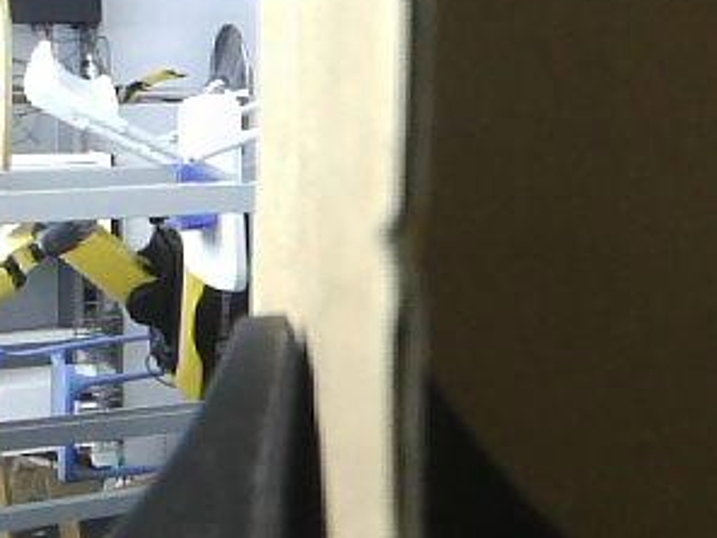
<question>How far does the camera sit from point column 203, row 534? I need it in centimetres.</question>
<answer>8.2 cm</answer>
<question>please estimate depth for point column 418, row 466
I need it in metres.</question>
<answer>0.089 m</answer>
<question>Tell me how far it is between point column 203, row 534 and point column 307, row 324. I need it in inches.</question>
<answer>1.4 in</answer>
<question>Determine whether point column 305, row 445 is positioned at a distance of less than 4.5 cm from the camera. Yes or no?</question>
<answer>no</answer>
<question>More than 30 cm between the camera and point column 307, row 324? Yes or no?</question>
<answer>no</answer>
